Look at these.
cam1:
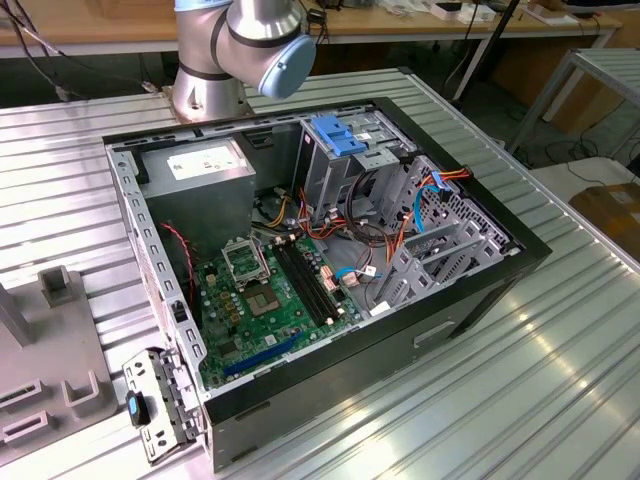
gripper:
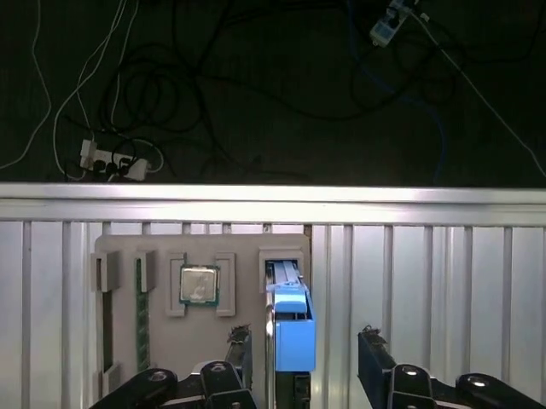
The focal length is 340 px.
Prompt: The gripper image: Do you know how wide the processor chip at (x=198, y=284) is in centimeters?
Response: 3.6

